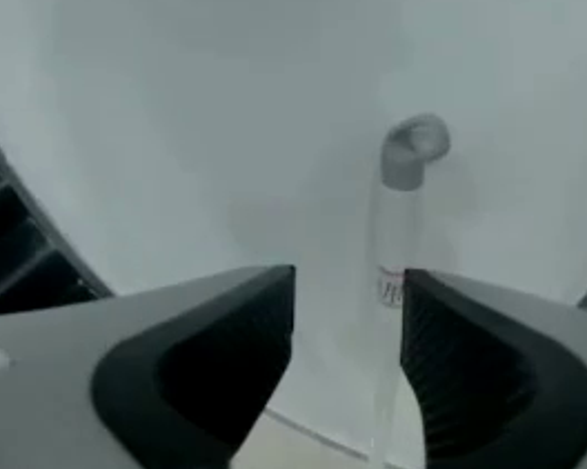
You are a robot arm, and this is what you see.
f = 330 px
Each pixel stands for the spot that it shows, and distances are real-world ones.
The estimated distance from the spot at pixel (392,72) to the spot at pixel (576,218) is five inches.
The depth gap between the spot at pixel (230,65) and the farther spot at pixel (83,225) is ten inches.
From the viewpoint of this photo, the spot at pixel (456,181) is six inches away.
The image puts the spot at pixel (576,218) at a depth of five inches.
Along the camera's viewing axis, the spot at pixel (392,72) is five inches out.
When the spot at pixel (330,3) and the spot at pixel (279,156) are compared by camera distance, the farther is the spot at pixel (279,156).
distance from the spot at pixel (279,156) to the spot at pixel (456,181) is roughly four inches
Between the spot at pixel (330,3) and the spot at pixel (83,225), the distance is seventeen inches.
